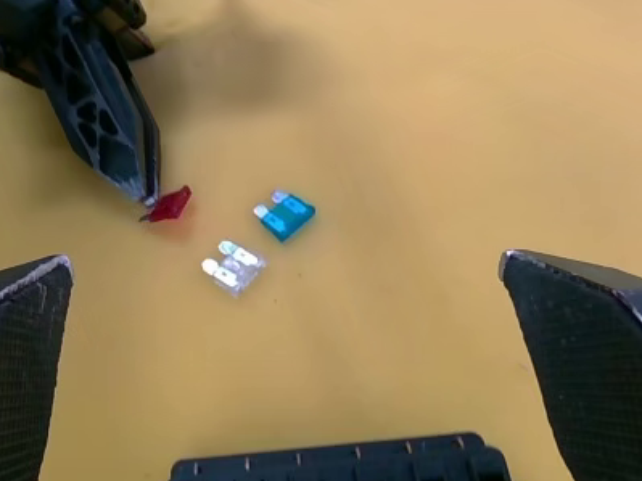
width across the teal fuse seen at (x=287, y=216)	1.5 centimeters
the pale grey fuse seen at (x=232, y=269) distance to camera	22.9 centimeters
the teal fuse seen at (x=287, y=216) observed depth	23.6 centimeters
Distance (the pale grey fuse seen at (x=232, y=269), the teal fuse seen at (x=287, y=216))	2.9 centimeters
